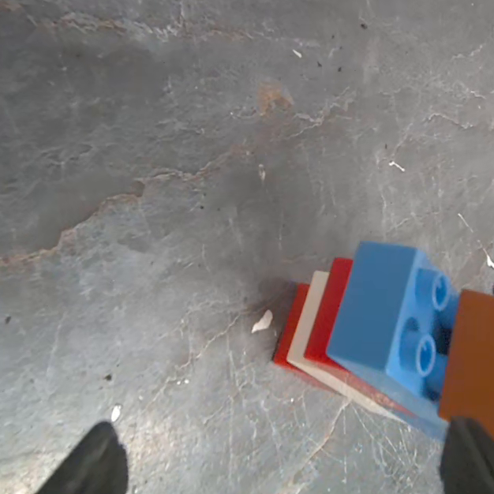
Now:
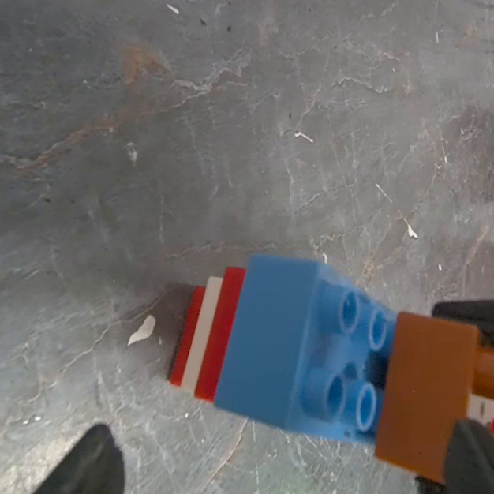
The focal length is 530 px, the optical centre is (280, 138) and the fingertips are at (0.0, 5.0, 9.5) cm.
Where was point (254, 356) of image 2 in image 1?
[361, 323]
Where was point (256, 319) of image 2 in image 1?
[361, 296]
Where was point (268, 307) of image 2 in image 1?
[373, 285]
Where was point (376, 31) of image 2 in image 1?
[464, 70]
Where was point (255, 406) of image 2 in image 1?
[362, 360]
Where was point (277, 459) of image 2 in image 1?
[362, 454]
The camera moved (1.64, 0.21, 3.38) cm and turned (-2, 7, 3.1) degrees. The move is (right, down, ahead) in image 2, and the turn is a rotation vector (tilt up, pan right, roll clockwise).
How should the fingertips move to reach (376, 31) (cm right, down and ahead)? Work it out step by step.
In image 1: (464, 70)
Lens distortion: small
With the camera's turn undone = (464, 70) rotated by (2, -7, -3.1) degrees = (391, 46)
Shift in x = 391 − 376 = 15 px
Pixels from centre = 391 − 280 = 111 px
Depth = (focal length × move right − pixels from centre × move ahead) ÷ shift = (530 × 1.64 − 111 × 3.38) ÷ 15 = (869.2 − 375.18) ÷ 15 = 494.02 ÷ 15 = 32.9 cm
Right of the camera ≈ 6.0 cm
Down from the camera ≈ -6.3 cm
From the fingertips = (right, down, depth) − fingertips = (6.0, -6.3, 32.9) − (0.0, 5.0, 9.5) = (6.0, -11.3, 23.4) cm
Would closing now pinch that exact spot? no
